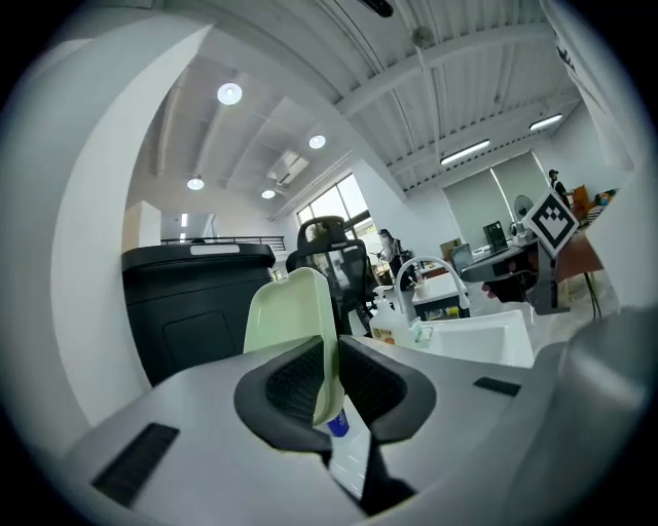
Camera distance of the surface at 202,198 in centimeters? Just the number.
470
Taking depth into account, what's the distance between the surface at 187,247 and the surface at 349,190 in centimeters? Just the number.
625
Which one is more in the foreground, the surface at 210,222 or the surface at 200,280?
surface at 200,280
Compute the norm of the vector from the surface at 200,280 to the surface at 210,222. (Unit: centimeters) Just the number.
664
